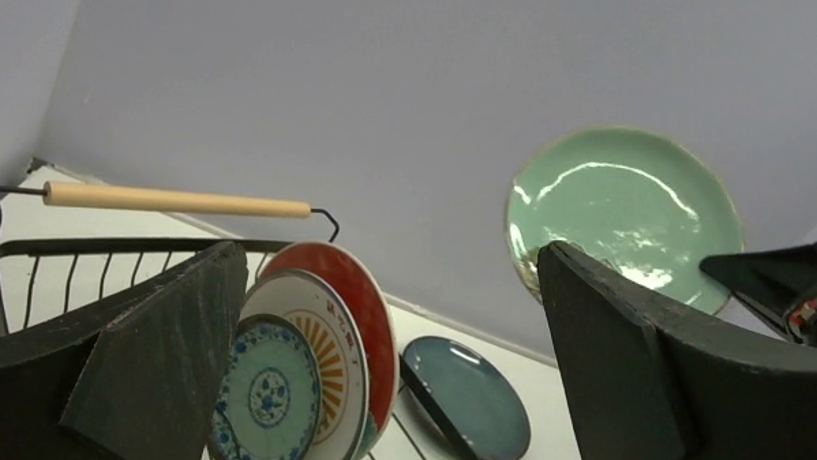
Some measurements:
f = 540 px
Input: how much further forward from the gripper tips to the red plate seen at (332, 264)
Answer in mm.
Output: 178
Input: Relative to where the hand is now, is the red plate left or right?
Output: left
